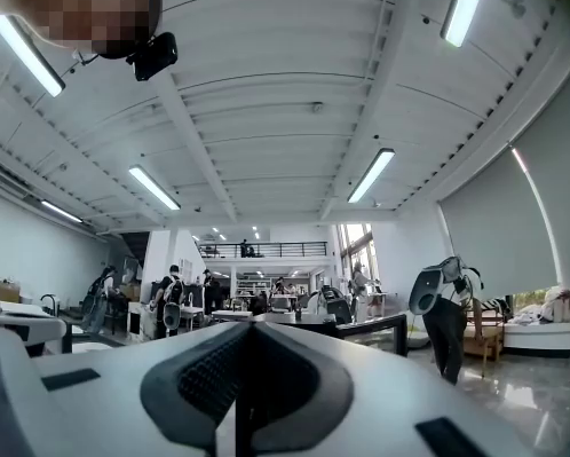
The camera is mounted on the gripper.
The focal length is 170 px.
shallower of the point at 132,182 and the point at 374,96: The point at 374,96
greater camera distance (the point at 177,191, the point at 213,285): The point at 213,285
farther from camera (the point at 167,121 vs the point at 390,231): The point at 390,231
